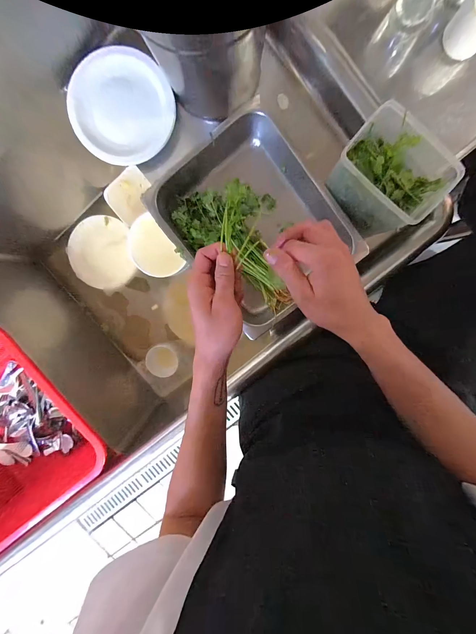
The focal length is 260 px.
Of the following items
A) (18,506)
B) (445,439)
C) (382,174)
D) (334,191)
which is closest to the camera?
(445,439)

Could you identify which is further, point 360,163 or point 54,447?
point 54,447

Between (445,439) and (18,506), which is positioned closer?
(445,439)

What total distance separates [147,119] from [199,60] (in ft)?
0.607

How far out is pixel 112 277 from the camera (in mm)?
828

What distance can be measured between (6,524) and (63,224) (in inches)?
33.42

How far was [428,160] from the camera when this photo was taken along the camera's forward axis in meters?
0.423

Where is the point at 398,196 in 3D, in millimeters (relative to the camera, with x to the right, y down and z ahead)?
(245, -184, 390)

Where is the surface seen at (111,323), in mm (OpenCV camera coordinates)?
(-416, 21, 842)

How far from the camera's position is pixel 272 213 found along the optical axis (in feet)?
1.624

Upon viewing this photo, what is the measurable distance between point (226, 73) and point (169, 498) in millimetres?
636

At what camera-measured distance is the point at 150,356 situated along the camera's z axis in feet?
2.722

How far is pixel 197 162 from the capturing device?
482 mm

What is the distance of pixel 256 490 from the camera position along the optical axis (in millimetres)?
307

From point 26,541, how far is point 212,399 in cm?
64.1

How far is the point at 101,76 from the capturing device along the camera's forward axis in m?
0.462

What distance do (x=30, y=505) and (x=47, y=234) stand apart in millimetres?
767

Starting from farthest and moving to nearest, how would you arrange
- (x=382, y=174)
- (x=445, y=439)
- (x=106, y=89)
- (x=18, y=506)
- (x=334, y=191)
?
(x=18, y=506) → (x=106, y=89) → (x=334, y=191) → (x=382, y=174) → (x=445, y=439)

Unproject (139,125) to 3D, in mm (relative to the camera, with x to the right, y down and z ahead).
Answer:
(-199, -387, 515)

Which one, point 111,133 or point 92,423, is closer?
point 111,133

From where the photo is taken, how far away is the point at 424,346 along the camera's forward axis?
0.429 meters

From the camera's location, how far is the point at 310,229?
290 mm

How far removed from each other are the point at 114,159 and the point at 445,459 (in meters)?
0.693
